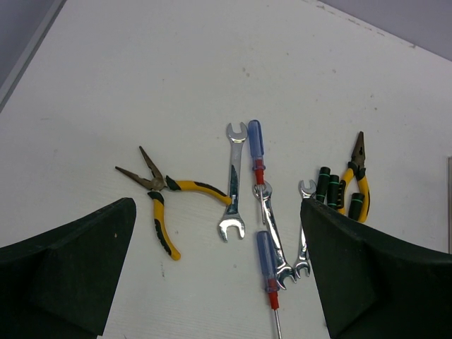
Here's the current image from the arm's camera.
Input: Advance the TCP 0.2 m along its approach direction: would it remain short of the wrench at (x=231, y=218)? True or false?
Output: False.
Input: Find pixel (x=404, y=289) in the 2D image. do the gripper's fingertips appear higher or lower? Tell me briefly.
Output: The gripper's fingertips are higher in the 2D image.
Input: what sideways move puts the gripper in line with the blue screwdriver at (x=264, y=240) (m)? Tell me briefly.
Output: For the blue screwdriver at (x=264, y=240): 0.057 m to the right.
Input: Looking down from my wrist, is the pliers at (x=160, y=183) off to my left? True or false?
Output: True.
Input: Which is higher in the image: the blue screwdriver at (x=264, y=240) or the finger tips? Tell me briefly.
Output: The finger tips are higher in the image.
